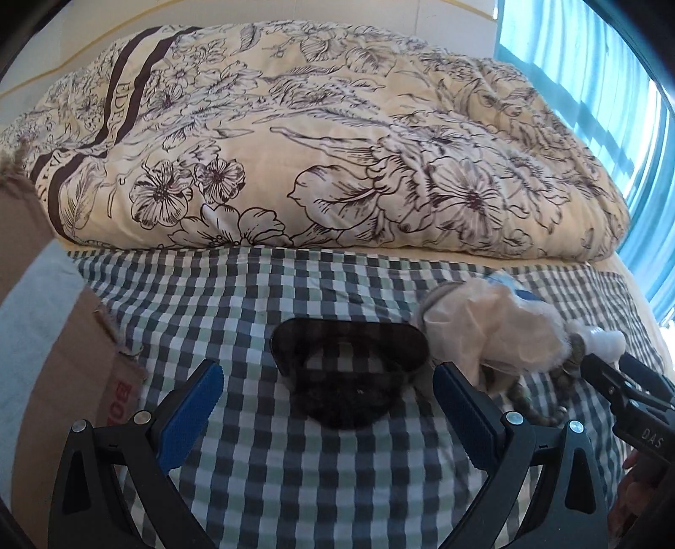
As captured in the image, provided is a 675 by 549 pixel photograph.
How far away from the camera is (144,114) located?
0.300m

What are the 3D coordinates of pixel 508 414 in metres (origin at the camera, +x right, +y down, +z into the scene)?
(0.060, 0.041, 0.063)

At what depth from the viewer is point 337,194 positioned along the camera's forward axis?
0.190 metres

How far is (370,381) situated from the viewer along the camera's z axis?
0.113m

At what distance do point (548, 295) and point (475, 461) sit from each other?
21.5cm

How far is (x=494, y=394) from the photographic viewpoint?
136mm

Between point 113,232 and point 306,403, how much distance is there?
0.235m

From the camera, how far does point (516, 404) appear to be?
0.130m

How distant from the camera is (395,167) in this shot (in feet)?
0.616

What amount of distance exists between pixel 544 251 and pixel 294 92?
0.371 meters

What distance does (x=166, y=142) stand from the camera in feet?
0.717

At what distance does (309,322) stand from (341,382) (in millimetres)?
32

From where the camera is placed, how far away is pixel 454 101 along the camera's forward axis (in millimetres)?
284

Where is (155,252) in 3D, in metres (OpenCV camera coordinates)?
(-0.160, -0.035, 0.204)

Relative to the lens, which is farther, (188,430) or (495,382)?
(495,382)

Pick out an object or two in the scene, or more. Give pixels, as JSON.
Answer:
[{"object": "black dish", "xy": [348, 372]}]

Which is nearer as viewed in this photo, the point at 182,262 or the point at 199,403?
the point at 199,403

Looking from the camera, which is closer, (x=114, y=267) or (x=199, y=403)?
(x=199, y=403)
